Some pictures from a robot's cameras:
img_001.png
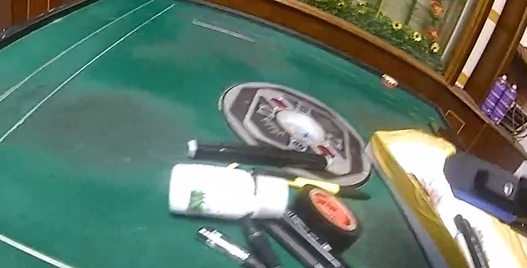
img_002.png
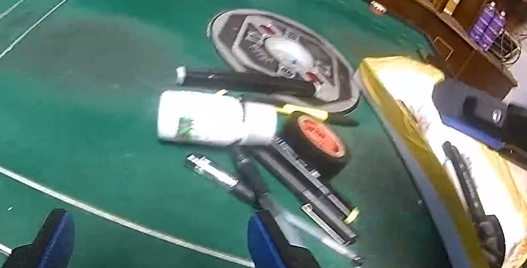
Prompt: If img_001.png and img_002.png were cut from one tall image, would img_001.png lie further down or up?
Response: Up

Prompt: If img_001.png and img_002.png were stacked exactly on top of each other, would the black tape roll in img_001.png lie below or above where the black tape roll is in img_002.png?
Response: Below

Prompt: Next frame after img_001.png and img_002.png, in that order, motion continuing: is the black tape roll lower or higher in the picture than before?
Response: Higher

